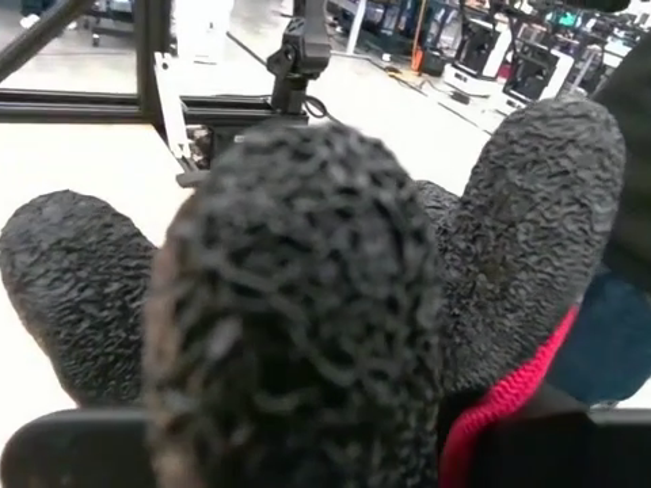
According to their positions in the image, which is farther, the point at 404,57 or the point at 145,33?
the point at 404,57

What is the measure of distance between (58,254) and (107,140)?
2.021 ft

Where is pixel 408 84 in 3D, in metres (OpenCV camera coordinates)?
(0.953, -1.810, 4.943)

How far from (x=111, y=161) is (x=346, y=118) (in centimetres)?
316.8

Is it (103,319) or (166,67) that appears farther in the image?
(166,67)

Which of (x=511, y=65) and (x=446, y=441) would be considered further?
(x=511, y=65)

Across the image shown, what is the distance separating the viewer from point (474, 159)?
3.547 m

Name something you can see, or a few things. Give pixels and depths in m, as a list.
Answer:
- red cuff (503, 401): 0.058 m

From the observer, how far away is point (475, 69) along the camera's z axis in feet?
17.129

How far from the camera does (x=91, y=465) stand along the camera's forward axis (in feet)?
0.123

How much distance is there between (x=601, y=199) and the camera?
0.062 meters

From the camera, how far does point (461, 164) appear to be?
335.8 cm

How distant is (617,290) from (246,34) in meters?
4.918

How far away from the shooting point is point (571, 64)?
4.197 metres

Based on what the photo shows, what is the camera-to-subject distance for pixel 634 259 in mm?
564

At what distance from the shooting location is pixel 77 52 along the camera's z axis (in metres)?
3.292

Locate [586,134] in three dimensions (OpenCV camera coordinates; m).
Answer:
(0.038, -0.016, 0.062)

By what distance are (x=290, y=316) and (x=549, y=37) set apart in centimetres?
547.5
